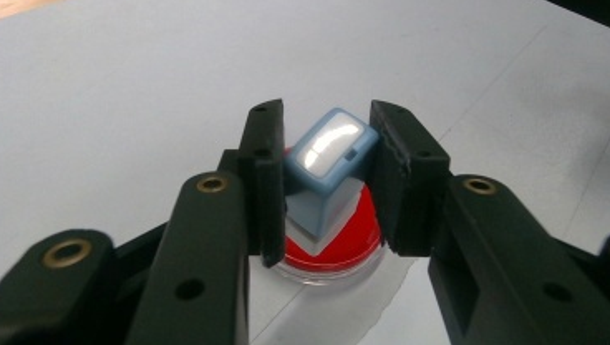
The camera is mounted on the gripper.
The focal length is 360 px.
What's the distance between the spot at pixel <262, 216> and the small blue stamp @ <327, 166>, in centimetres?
2.1 centimetres
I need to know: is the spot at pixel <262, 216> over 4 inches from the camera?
no
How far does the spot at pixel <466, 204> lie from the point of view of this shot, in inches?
2.7 inches
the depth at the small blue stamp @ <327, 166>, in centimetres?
9.1 centimetres
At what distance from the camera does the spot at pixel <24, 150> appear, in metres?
0.201 metres
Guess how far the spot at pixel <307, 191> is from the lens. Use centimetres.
9.4 centimetres
